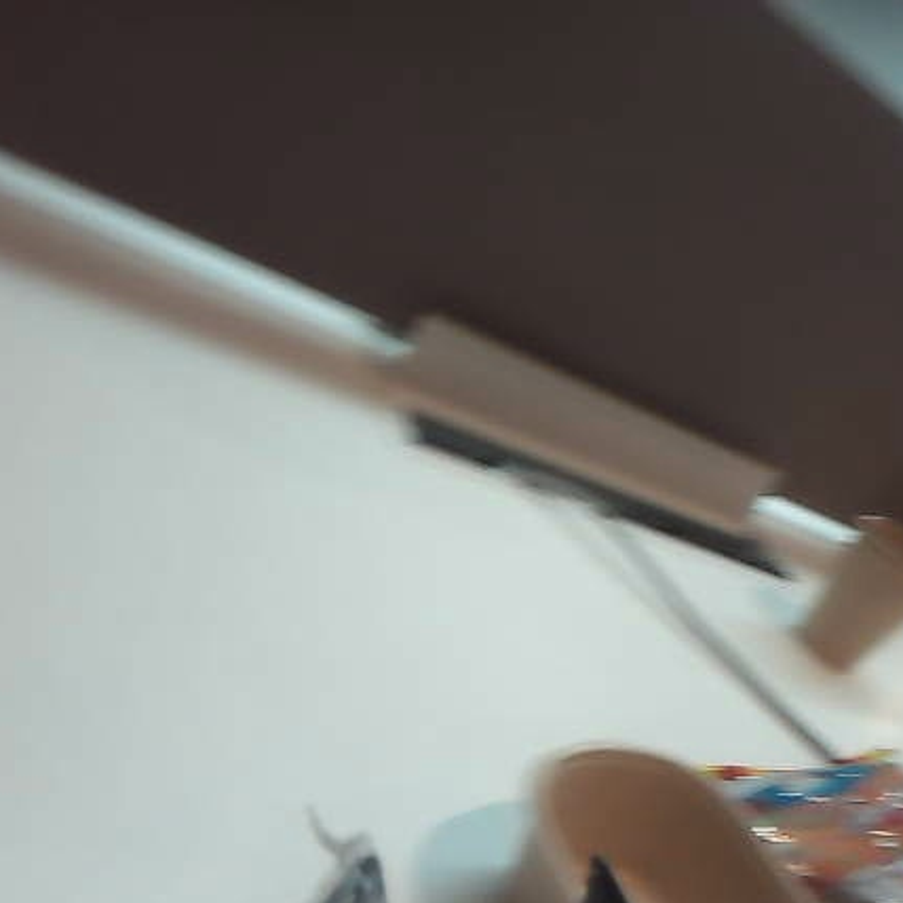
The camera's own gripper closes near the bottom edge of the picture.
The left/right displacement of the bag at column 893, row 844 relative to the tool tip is 13.1 centimeters right.
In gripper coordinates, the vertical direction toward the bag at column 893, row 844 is down.
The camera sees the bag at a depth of 37.1 centimeters.
